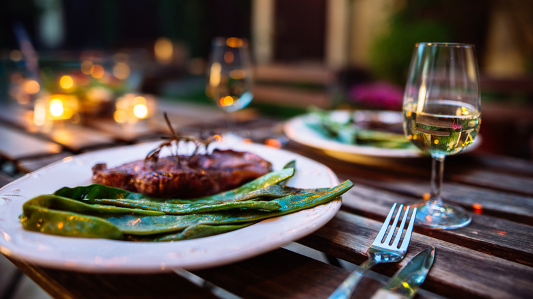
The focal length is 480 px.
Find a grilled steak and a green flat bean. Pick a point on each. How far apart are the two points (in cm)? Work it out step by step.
Grilled steak: at (185, 174), depth ≈ 43.5 cm
Green flat bean: at (224, 217), depth ≈ 37.8 cm
Offset in the image plane ≈ 5.1 cm
Depth offset = 43.5 - 37.8 = 5.7 cm
Straight-line distance = sqrt(offset in the image plane^2 + depth offset^2) = sqrt(5.1^2 + 5.7^2) = 7.6 cm
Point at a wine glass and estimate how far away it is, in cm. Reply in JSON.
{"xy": [441, 118], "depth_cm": 42.7}
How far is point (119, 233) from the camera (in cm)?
34.6
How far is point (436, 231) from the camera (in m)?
0.420
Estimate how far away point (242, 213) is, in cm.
38.4
